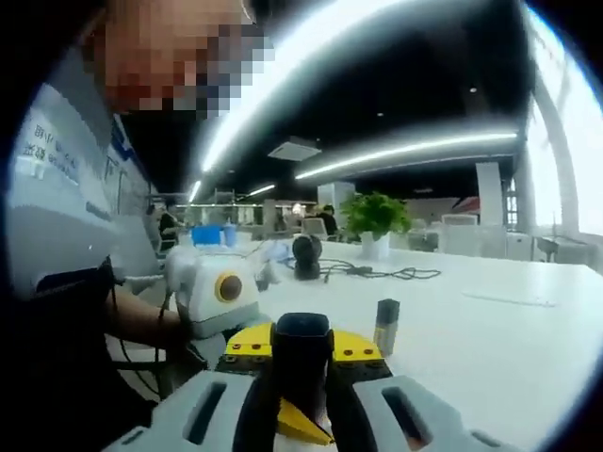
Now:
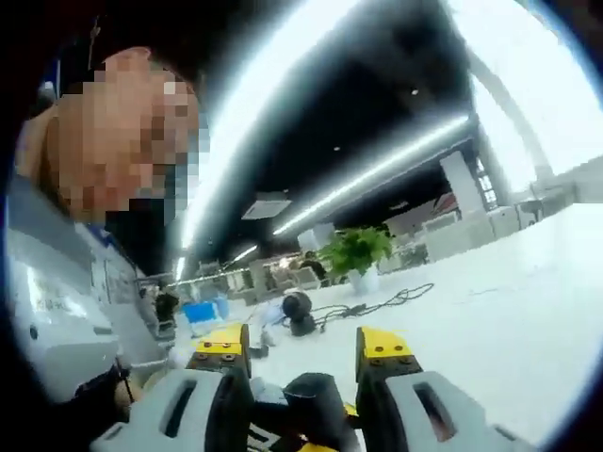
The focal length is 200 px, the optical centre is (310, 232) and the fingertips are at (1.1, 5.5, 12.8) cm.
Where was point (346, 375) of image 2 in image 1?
[341, 326]
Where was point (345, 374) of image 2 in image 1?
[340, 325]
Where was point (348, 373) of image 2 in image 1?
[344, 324]
